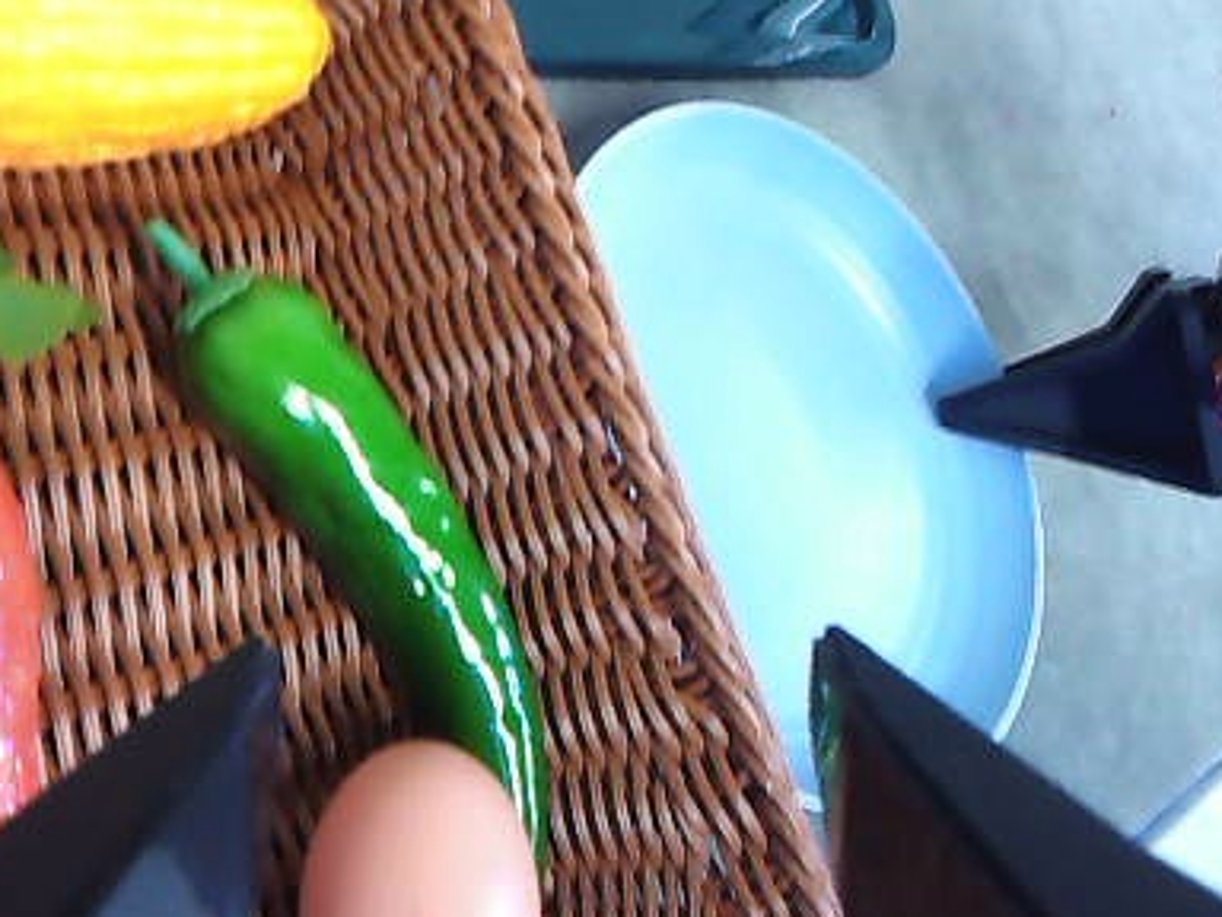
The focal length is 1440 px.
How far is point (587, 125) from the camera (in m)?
0.427
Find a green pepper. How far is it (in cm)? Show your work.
Position in the image: (275, 374)
Edge pixels: (160, 221), (546, 755)
Size in the image = √((546 − 160)² + (755 − 221)²) = 659 px
Real size ≈ 13.1 cm
Distance = focal length × real size ÷ size in the image = 1440 × 13.1 ÷ 659 = 28.6 cm
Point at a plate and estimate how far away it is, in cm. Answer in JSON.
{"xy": [797, 316], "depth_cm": 45.8}
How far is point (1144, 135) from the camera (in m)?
0.672
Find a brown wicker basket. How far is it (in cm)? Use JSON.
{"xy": [415, 195], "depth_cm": 32.5}
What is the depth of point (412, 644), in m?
0.293
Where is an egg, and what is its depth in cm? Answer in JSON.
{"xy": [421, 880], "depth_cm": 25.1}
